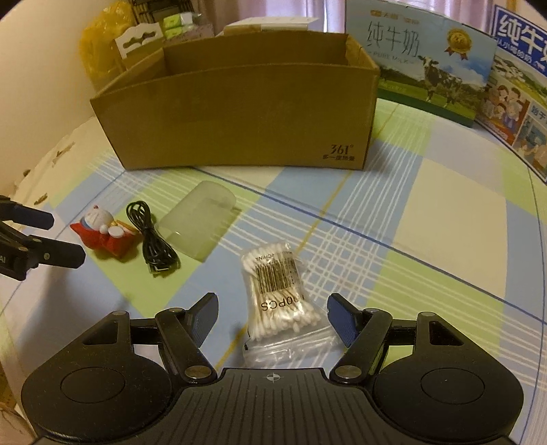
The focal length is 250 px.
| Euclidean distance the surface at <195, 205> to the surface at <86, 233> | 0.119 metres |
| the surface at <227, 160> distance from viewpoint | 0.291 metres |
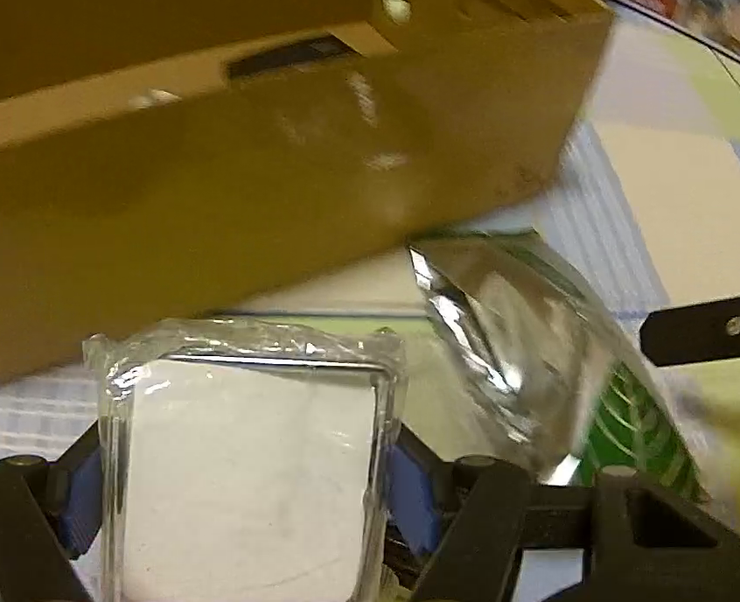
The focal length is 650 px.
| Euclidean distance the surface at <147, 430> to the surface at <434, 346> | 0.196 metres |
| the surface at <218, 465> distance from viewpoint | 0.124 metres |
